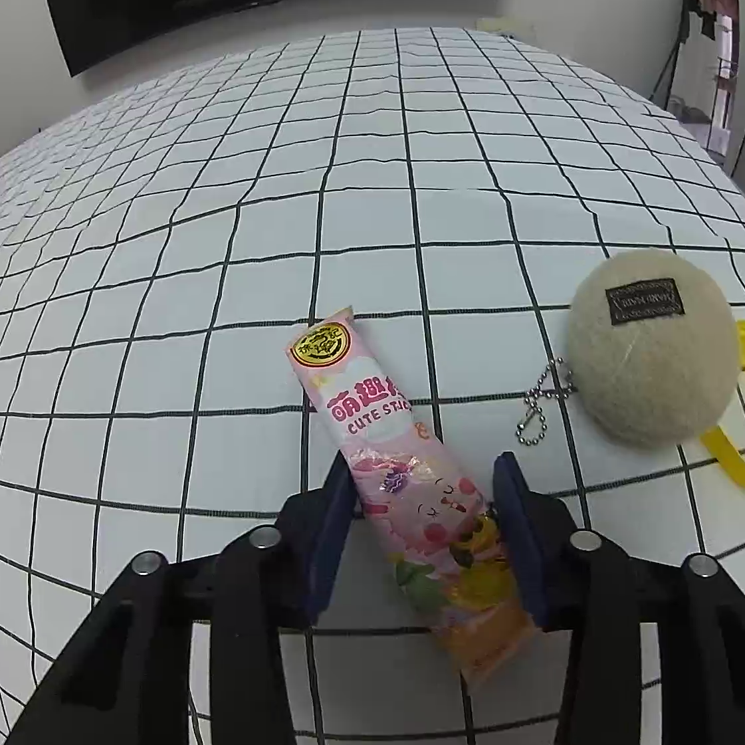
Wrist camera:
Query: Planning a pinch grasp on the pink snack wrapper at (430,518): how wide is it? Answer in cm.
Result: 2.9cm, roughly.
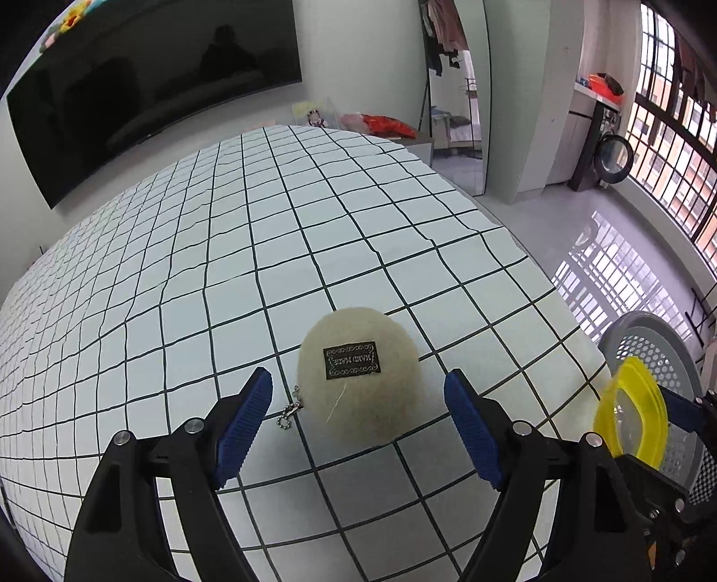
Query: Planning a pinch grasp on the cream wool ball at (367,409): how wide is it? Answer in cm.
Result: 5.6cm, roughly.
